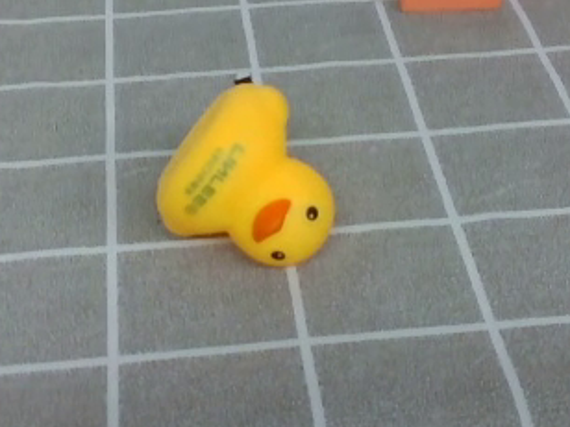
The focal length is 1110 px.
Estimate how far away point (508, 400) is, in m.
0.275
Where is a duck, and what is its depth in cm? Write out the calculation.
Location: (234, 182)
Edges: (180, 145), (331, 197)
Size in the image = √((331 - 180)² + (197 - 145)²) = 160 px
Actual size ≈ 4.3 cm
Depth = focal length · actual size / size in the image = 1110 · 4.3 / 160 = 29.8 cm
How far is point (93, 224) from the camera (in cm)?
32.4
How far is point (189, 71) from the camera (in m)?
0.382
